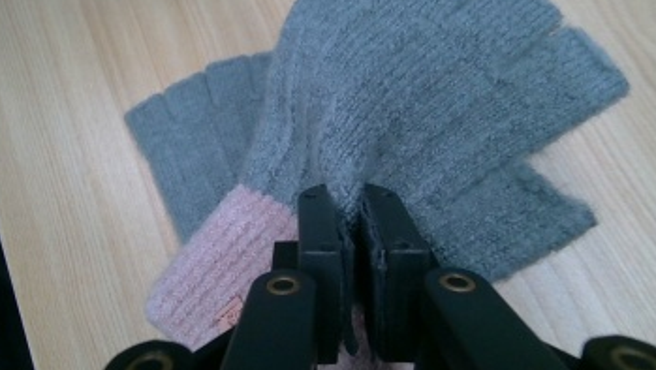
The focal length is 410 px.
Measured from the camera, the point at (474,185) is 112 mm away.
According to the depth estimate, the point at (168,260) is 200 mm from the camera.
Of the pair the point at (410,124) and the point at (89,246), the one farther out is the point at (89,246).
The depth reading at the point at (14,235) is 207 mm.
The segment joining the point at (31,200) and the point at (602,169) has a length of 290 mm.
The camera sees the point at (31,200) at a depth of 210 mm.
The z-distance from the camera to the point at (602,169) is 199 mm.
